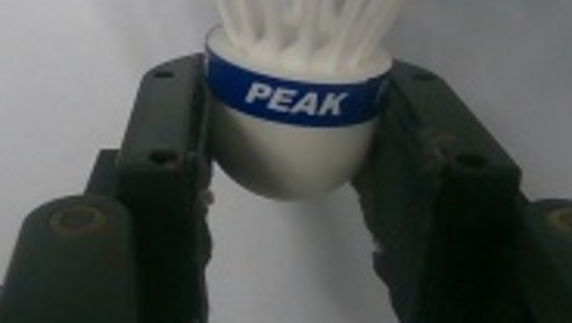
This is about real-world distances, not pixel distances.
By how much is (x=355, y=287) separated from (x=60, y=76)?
7.7cm

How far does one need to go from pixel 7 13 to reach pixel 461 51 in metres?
0.095

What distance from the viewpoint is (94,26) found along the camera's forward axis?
5.36 inches

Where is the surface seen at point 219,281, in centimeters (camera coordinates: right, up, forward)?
(-1.5, -2.5, 14.9)

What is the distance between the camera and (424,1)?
0.454 ft

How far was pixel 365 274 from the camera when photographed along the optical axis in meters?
0.150

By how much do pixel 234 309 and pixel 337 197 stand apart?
3.3cm

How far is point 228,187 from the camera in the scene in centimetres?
14.5

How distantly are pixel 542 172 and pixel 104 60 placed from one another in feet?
0.309

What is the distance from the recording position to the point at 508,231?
7.3 centimetres

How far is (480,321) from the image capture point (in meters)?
0.077

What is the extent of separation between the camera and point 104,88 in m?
0.139

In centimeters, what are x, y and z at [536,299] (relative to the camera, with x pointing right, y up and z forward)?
(2.3, -1.2, 6.6)

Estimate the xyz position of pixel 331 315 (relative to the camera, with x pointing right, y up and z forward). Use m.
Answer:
(0.009, -0.032, 0.151)

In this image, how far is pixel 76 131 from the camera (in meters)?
0.141

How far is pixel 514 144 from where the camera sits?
0.145 metres

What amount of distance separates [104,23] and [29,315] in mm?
94
